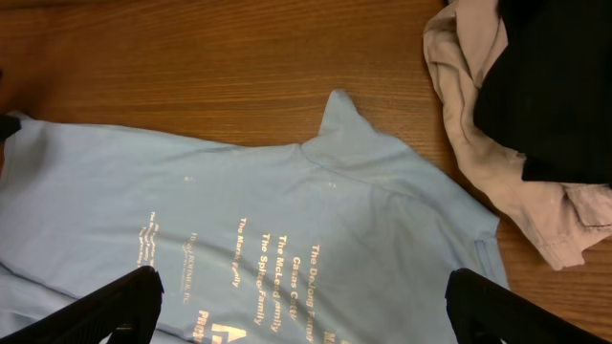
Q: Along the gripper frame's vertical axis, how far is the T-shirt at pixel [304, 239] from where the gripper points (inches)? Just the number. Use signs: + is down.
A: 5.8
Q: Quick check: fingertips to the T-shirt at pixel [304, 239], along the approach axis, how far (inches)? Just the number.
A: 8.6
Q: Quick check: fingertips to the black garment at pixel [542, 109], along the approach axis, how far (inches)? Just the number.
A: 5.8
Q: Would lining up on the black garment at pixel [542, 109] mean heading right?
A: Yes
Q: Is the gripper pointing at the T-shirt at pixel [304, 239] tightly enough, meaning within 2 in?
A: No
